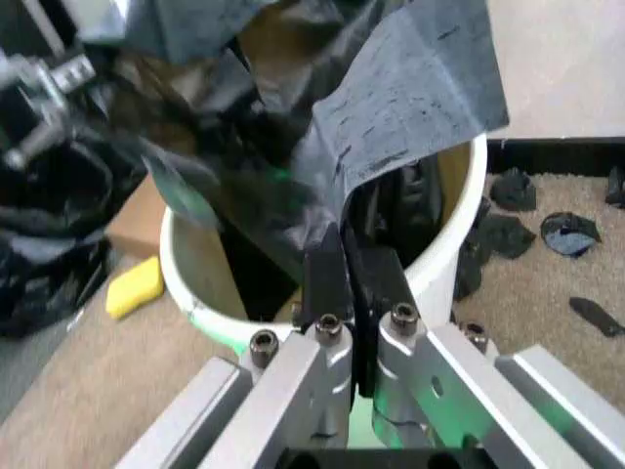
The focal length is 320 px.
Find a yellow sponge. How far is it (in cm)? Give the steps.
Location: (140, 285)
Endpoints: (125, 272), (143, 303)
Apparent size = sqrt((143 - 125)^2 + (303 - 272)^2) = 36 px
Actual size: about 7.2 cm
Distance from the camera = focal length * actual size / apparent size = 320 * 7.2 / 36 = 64.0 cm
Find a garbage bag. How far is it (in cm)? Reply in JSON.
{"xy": [569, 234], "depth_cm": 45.0}
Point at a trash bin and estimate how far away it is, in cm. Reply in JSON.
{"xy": [196, 269], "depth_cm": 24.8}
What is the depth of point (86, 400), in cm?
55.0
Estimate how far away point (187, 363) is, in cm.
53.4
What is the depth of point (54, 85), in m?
0.224
